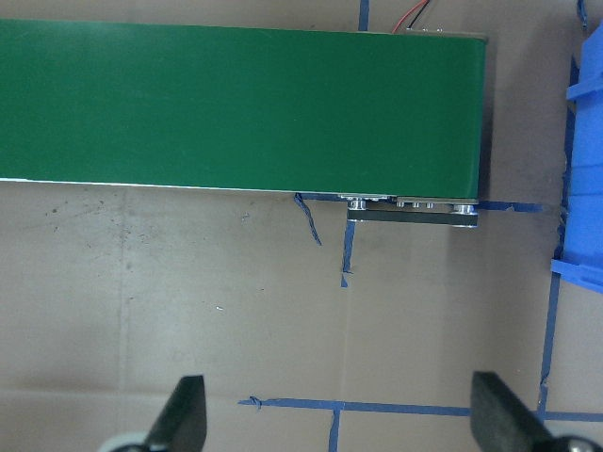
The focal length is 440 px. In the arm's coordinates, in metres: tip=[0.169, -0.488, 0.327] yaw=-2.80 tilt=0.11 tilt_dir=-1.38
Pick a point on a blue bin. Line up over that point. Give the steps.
Blue bin: pixel (578, 266)
Where the gripper would land: (310, 276)
Offset right in the image ≈ 0.272 m
Offset up in the image ≈ 0.010 m
Image right, in the arm's axes = (cos(yaw), sin(yaw)) = (cos(-2.80), sin(-2.80)) = (-0.942, -0.335)
Image up, in the arm's axes = (-sin(yaw), cos(yaw)) = (0.335, -0.942)
Move = offset right * image right + offset up * image up = 0.272 * (-0.942, -0.335) + 0.010 * (0.335, -0.942) = (-0.253, -0.101) m
New position = tip + move = (0.169, -0.488) + (-0.253, -0.101) = (-0.084, -0.589) m
Distance to move = sqrt((-0.253)^2 + (-0.101)^2) = 0.272 m
Lined up before moving (within 0.02 m)? 0.272 >= 0.02, so no
